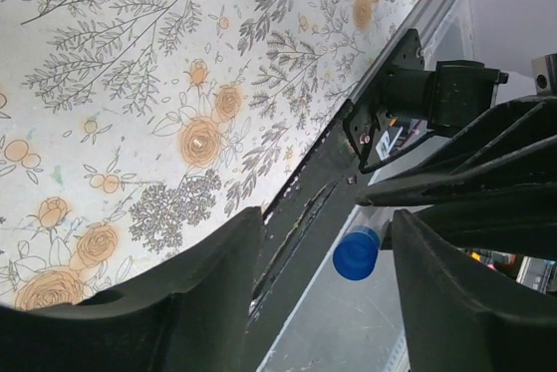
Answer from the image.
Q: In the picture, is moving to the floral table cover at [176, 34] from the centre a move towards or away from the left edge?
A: towards
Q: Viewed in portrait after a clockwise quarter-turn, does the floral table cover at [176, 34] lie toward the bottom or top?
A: top
